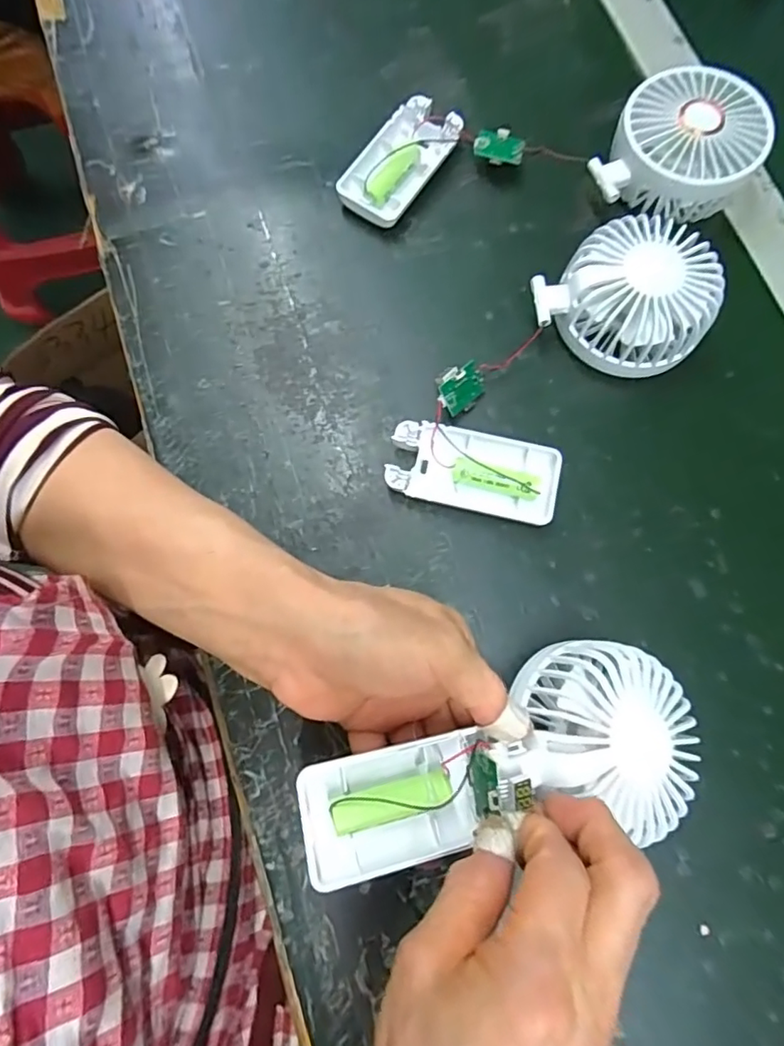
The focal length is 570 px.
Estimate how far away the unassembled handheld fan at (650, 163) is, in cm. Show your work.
Edge pixels: (362, 152), (774, 144)
Real size ≈ 26.3 cm
Size in pixels = √((774 - 362)² + (152 - 144)²) = 412 px
Distance from the camera = focal length · real size / size in pixels = 570 · 26.3 / 412 = 36.4 cm
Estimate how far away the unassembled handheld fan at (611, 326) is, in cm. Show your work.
Edge pixels: (685, 224), (447, 504)
Real size ≈ 21.0 cm
Size in pixels = √((685 - 447)² + (504 - 224)²) = 367 px
Distance from the camera = focal length · real size / size in pixels = 570 · 21.0 / 367 = 32.6 cm
